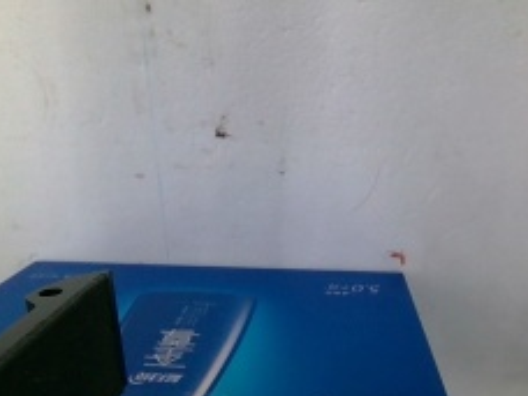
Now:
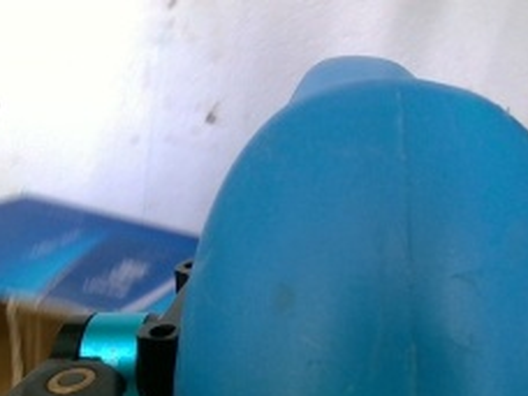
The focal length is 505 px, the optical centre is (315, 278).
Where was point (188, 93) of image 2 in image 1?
[189, 110]
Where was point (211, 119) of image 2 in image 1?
[221, 134]
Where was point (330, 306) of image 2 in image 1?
out of view
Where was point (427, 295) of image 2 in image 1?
out of view
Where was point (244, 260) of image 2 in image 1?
out of view
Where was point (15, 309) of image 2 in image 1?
out of view
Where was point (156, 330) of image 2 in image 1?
on the gripper
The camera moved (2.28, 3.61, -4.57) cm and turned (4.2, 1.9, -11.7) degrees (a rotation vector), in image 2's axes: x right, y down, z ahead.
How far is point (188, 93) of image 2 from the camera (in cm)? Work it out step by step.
In image 1: (189, 110)
Lens distortion: small
With the camera's turn undone = (189, 110) rotated by (-4.2, -1.9, 11.7) degrees = (207, 126)
Parallax in y = 126 − 93 = 33 px
Pixels from centre = 126 − 278 = -152 px
Depth = (focal length × move down − pixels from centre × move ahead) ÷ parallax = (505 × 3.61 − (-152) × (-4.57)) ÷ 33 = (1823.05 − 694.64) ÷ 33 = 1128.41 ÷ 33 = 34.2 cm
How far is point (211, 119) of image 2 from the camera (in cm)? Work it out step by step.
In image 1: (221, 134)
Lens distortion: small
With the camera's turn undone = (221, 134) rotated by (-4.2, -1.9, 11.7) degrees = (233, 155)
Parallax in y = 155 − 119 = 36 px
Pixels from centre = 155 − 278 = -123 px
Depth = (focal length × move down − pixels from centre × move ahead) ÷ parallax = (505 × 3.61 − (-123) × (-4.57)) ÷ 36 = (1823.05 − 562.11) ÷ 36 = 1260.94 ÷ 36 = 35.0 cm
